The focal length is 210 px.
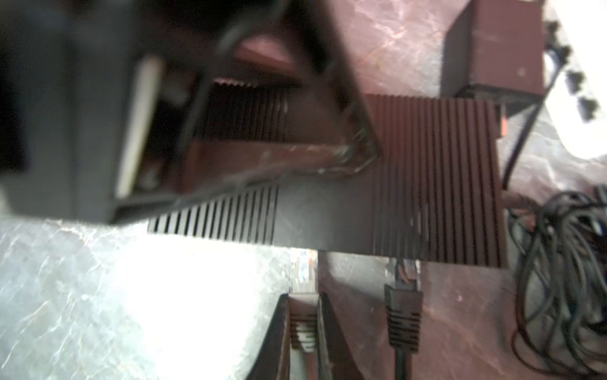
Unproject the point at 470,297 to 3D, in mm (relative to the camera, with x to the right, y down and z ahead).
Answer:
(82, 51, 103)

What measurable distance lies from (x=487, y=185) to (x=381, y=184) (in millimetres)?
41

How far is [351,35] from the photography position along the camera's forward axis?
13.2 cm

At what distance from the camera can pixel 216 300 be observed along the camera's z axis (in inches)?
4.13

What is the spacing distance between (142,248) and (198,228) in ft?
0.16

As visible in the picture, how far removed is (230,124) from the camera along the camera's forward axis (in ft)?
0.30

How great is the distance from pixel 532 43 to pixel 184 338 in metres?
0.21

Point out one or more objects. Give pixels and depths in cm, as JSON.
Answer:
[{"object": "black switch", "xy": [436, 177], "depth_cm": 8.6}, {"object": "plug", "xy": [303, 271], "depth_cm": 9.1}]

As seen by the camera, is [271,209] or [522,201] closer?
[271,209]

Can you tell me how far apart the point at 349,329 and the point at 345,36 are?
0.502 feet

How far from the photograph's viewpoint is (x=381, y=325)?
0.10 meters

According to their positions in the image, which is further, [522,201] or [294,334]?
[522,201]

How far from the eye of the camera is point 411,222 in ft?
0.27

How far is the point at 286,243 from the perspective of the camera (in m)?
0.08

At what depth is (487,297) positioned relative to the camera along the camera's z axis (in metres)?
0.10

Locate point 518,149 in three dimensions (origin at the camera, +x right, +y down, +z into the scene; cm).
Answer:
(11.9, -1.7, 11.5)

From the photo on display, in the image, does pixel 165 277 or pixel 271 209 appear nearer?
pixel 271 209

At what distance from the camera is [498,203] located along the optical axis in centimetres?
8.2
